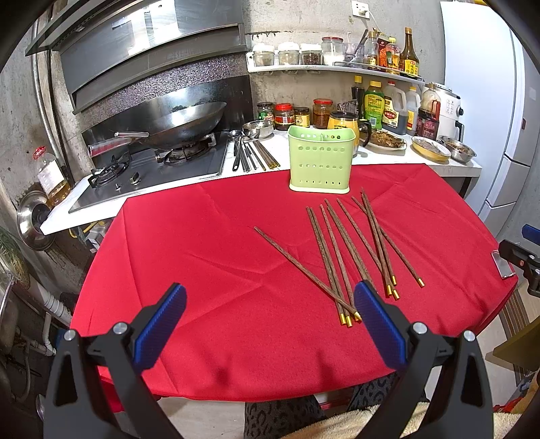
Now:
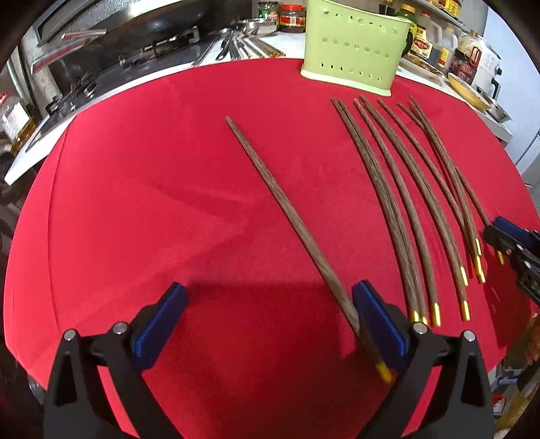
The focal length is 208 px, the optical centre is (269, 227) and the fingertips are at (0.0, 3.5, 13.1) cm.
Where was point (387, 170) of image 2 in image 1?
[332, 249]
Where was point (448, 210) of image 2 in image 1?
[371, 264]
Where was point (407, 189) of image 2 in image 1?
[343, 258]
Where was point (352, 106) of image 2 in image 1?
[319, 210]
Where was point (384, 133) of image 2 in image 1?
[335, 226]
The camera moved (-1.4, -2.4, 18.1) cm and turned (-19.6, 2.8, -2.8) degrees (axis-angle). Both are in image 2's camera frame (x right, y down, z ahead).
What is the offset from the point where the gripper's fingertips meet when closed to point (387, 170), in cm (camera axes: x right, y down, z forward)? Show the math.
In image 1: (332, 249)
Lens distortion: too large to triangulate
Estimated depth ≈ 15.8 cm
Right of the camera ≈ 10.4 cm
Down from the camera ≈ -5.1 cm
Offset = (right, down, depth) - fingertips = (10.4, -5.1, 15.8) - (0.0, 3.5, 13.1) = (10.4, -8.6, 2.7) cm
Between the fingers? no
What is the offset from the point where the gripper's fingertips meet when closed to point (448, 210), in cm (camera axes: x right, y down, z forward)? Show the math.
In image 1: (371, 264)
Lens distortion: too large to triangulate
Estimated depth ≈ 14.0 cm
Right of the camera ≈ 16.6 cm
Down from the camera ≈ -1.6 cm
Offset = (right, down, depth) - fingertips = (16.6, -1.6, 14.0) - (0.0, 3.5, 13.1) = (16.6, -5.1, 0.9) cm
Between the fingers? no
